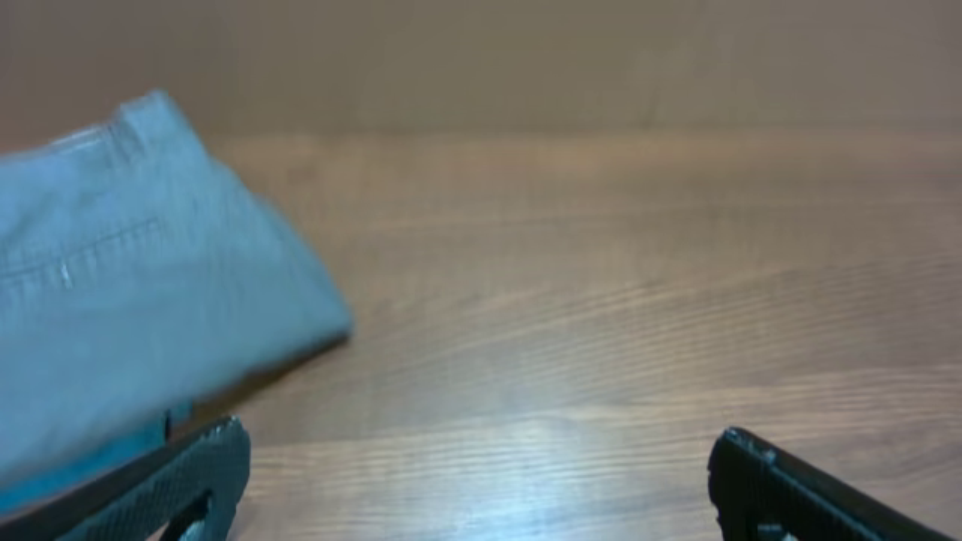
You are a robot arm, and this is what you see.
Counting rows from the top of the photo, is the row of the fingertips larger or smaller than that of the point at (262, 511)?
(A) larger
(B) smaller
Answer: B
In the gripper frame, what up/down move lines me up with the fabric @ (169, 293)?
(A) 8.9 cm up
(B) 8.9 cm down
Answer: B
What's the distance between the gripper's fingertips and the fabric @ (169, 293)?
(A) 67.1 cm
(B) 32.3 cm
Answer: B
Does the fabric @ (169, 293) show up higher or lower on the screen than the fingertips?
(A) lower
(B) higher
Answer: B
